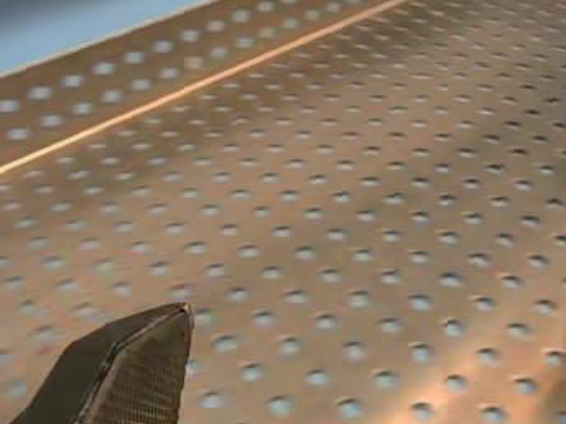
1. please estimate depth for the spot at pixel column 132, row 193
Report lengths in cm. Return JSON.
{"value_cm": 27.6}
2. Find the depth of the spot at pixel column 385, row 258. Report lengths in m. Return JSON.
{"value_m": 0.239}
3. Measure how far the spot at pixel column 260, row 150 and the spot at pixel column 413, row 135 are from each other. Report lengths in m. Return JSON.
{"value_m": 0.069}
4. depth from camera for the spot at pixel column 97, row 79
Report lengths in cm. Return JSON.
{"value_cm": 30.1}
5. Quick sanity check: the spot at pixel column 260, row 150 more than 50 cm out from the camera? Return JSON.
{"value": false}
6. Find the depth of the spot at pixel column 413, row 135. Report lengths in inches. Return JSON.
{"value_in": 11.5}
